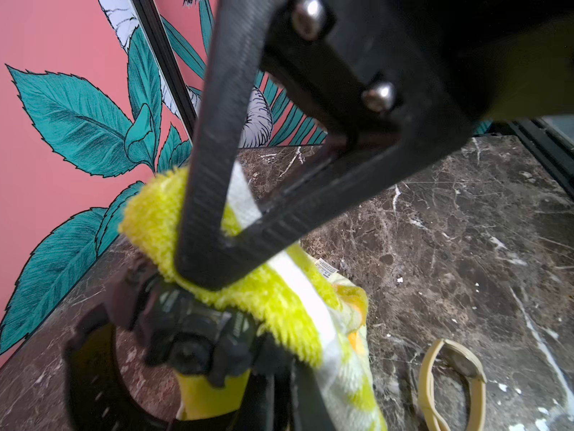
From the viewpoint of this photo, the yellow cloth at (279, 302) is 3 inches away.
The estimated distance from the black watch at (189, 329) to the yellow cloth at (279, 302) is 1 inch.
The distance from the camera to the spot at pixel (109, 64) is 18 inches.
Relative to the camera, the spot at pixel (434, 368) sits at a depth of 9 inches.
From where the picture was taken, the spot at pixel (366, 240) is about 14 inches away.
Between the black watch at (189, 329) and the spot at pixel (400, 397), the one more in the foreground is the black watch at (189, 329).
